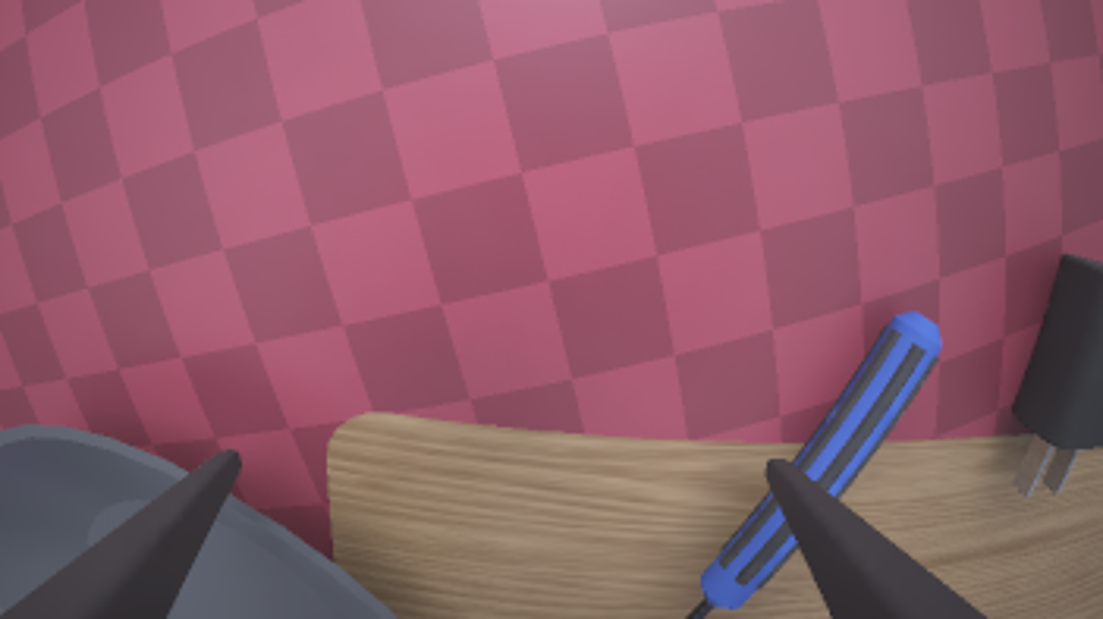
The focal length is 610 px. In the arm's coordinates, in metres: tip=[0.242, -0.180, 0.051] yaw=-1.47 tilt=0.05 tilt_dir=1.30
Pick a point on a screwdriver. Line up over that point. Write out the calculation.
Screwdriver: pixel (824, 460)
Where the gripper would land: (511, 397)
Error right in the image ≈ 0.060 m
Error up in the image ≈ -0.008 m
Image right, in the arm's axes = (cos(yaw), sin(yaw)) = (cos(-1.47), sin(-1.47)) = (0.101, -0.995)
Image up, in the arm's axes = (-sin(yaw), cos(yaw)) = (0.995, 0.101)
Move = error right × image right + error up × image up = 0.060 × (0.101, -0.995) + (-0.008) × (0.995, 0.101) = (-0.002, -0.061) m
New position = tip + move = (0.242, -0.180) + (-0.002, -0.061) = (0.240, -0.241) m
Length of the move = √((-0.002)² + (-0.061)²) = 0.061 m
Lined up before the move (within 0.02 m)? 0.061 ≥ 0.02, so no
